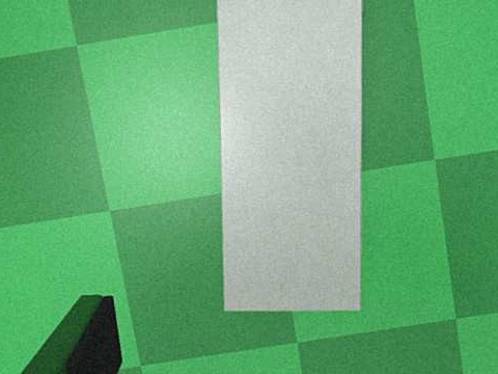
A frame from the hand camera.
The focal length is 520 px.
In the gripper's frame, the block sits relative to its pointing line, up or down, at 29 mm up.
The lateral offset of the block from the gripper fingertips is 6 mm to the left.
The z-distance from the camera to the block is 120 mm.
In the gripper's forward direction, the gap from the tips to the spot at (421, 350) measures 34 mm.
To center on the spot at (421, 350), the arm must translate right.
